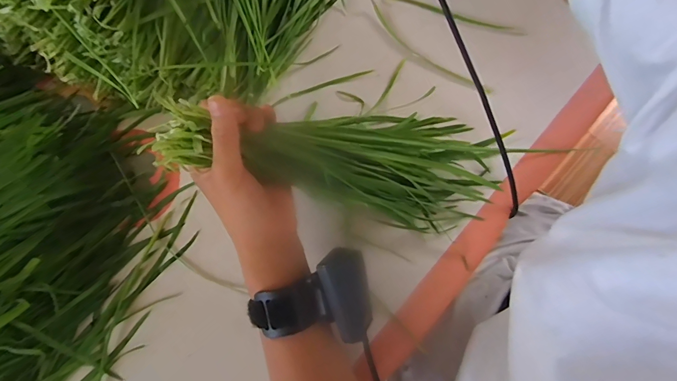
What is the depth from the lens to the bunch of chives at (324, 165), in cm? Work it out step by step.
Edges: (155, 162), (499, 185)
Actual size across the line of sight ~ 30.2 cm
Apparent size = sqrt((499 - 155)**2 + (185 - 162)**2) = 345 px
Focal length ~ 380 px
Distance = focal length * actual size / apparent size = 380 * 30.2 / 345 = 33.3 cm
